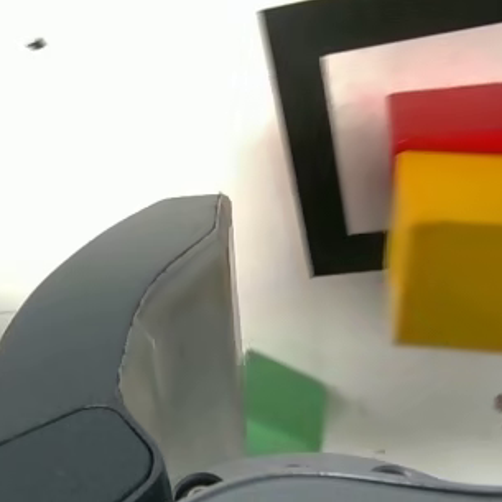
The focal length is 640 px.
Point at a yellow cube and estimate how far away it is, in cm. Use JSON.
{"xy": [484, 239], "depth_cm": 15.2}
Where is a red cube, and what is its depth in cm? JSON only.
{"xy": [478, 119], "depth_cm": 18.9}
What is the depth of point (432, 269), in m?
0.159
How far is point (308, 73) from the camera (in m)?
0.219
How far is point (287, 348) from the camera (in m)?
0.288
